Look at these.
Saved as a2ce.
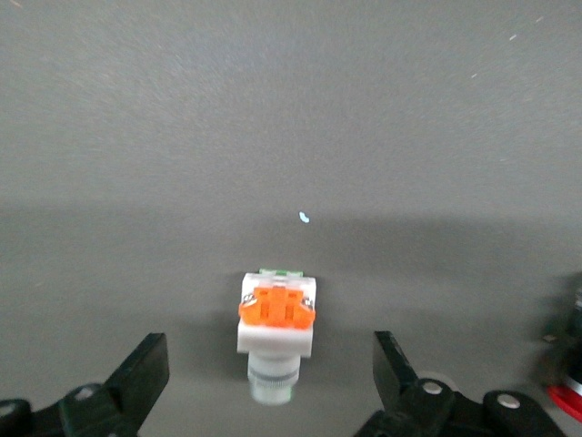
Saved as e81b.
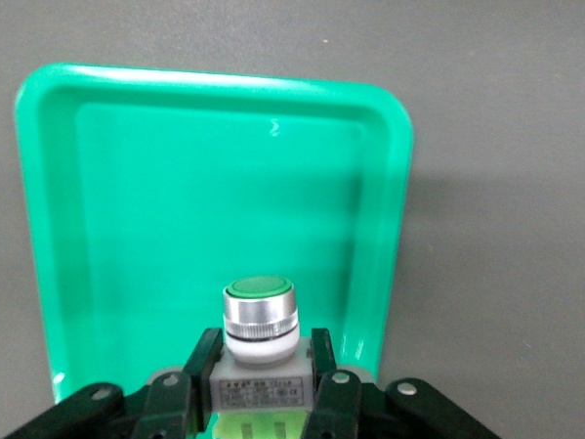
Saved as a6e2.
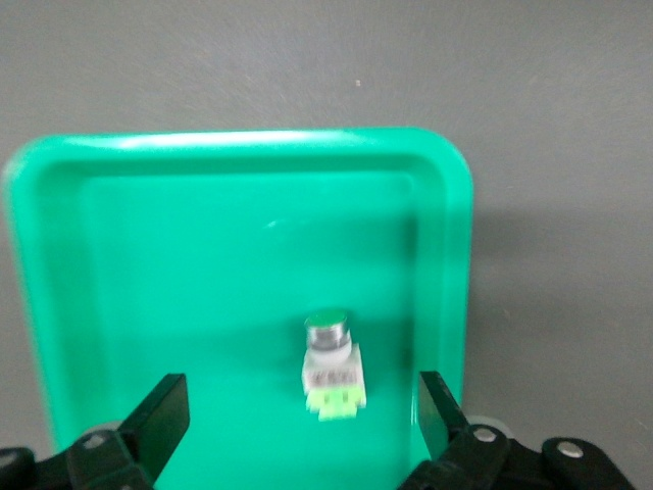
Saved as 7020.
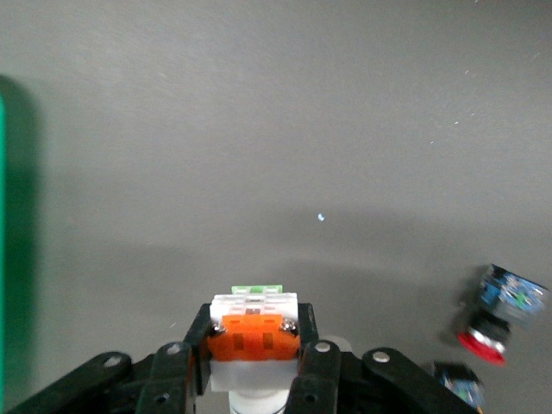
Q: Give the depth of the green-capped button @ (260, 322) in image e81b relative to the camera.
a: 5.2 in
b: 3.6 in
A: a
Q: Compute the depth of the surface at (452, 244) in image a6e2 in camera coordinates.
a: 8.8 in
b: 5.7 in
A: a
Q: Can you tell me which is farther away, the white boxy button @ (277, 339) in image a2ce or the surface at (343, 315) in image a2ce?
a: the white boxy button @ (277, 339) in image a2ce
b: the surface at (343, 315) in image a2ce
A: b
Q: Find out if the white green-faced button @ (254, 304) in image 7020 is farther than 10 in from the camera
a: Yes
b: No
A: b
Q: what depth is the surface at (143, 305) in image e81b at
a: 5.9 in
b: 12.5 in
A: b
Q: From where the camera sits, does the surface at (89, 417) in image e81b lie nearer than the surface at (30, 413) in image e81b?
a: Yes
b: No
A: a
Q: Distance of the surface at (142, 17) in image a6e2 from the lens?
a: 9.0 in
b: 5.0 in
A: a
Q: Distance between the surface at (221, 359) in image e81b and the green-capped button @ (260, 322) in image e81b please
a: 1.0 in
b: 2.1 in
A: a
